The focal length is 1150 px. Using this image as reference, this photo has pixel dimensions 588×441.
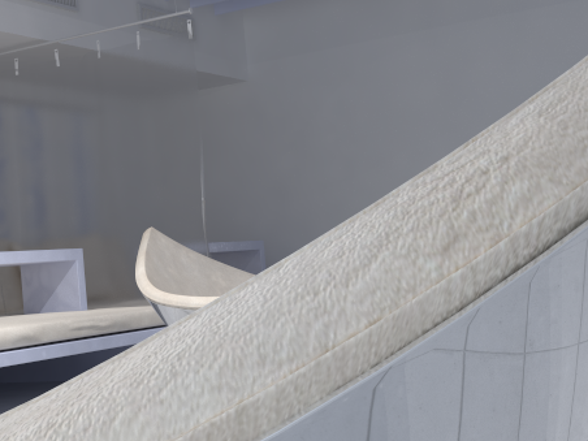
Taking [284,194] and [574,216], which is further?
[284,194]

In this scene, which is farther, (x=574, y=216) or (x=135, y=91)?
(x=135, y=91)

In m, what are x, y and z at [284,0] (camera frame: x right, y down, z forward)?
(-0.08, -1.67, 8.83)

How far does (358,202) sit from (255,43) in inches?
58.9

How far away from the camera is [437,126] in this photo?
8.30 metres

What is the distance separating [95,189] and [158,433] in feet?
20.4

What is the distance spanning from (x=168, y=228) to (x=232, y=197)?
2.78 meters

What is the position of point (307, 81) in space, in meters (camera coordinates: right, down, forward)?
(0.10, -1.05, 8.74)

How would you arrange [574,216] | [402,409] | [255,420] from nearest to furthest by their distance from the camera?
[255,420], [402,409], [574,216]

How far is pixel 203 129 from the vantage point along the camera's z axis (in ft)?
30.0

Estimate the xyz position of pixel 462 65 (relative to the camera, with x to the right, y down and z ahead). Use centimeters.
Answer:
(116, -108, 822)

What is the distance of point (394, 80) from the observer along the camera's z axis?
332 inches

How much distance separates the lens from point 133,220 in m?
6.39

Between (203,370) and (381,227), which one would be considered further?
(381,227)

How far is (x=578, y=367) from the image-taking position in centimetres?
48

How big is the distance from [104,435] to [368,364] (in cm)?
9

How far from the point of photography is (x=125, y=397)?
0.36 metres

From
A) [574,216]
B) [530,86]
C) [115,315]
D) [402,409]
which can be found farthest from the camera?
[530,86]

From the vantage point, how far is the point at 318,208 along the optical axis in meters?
8.71

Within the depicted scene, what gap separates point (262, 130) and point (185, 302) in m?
5.01

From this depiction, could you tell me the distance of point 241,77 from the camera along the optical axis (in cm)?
886

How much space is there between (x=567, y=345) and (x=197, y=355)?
0.54 feet

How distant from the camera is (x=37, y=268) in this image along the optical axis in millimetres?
6532
